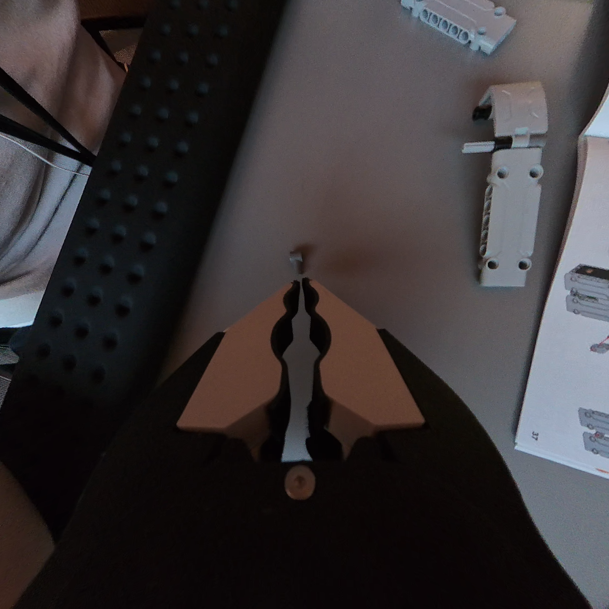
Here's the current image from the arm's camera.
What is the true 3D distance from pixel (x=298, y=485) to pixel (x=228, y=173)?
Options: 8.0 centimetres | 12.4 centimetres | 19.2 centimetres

19.2 centimetres

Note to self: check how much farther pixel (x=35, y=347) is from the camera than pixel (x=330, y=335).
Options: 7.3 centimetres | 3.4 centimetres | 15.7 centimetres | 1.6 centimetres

7.3 centimetres

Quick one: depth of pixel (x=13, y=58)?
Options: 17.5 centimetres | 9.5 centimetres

17.5 centimetres

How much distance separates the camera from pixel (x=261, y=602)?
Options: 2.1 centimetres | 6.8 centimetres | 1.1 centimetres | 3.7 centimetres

3.7 centimetres

